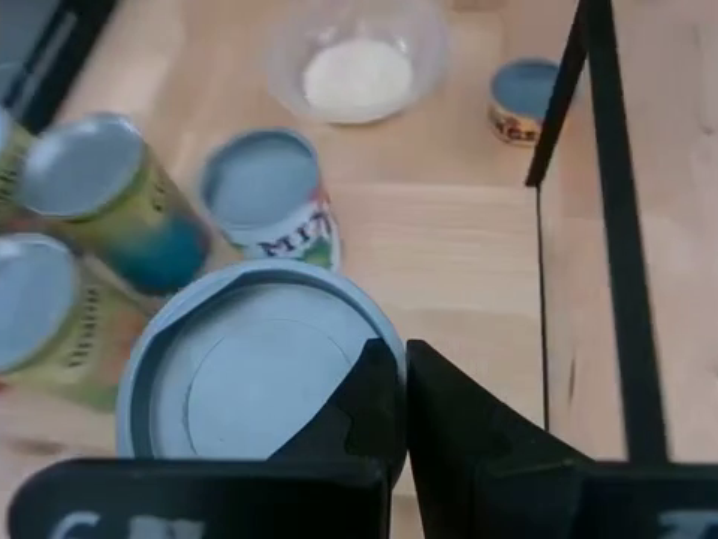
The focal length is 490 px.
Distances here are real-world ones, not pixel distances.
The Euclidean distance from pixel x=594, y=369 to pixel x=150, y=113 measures 17.4in.
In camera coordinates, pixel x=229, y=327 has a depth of 4.5in.
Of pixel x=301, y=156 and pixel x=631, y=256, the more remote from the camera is pixel x=301, y=156.
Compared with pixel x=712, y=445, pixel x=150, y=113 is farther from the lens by 7.2in.
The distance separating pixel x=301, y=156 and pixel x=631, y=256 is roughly 6.5in.
